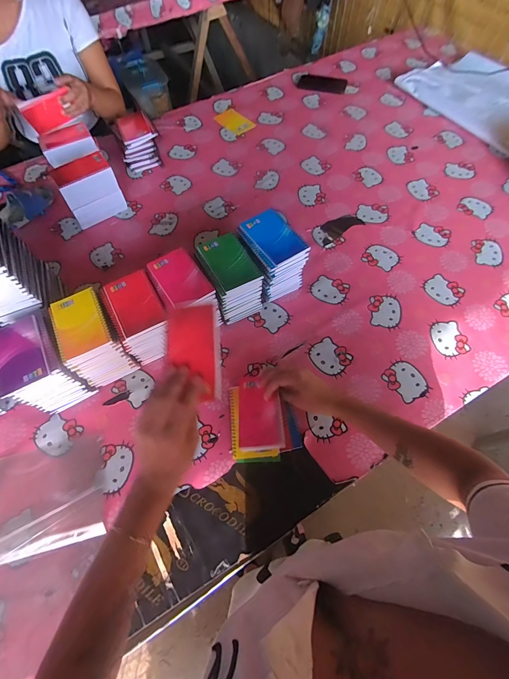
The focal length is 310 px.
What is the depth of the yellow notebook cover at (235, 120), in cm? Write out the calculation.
Endpoints: (214, 118), (255, 125)
Real size ≈ 13.8 cm
Size in pixels = sqrt((255 - 214)^2 + (125 - 118)^2) = 42 px
Depth = focal length * real size / size in pixels = 310 * 13.8 / 42 = 101.9 cm
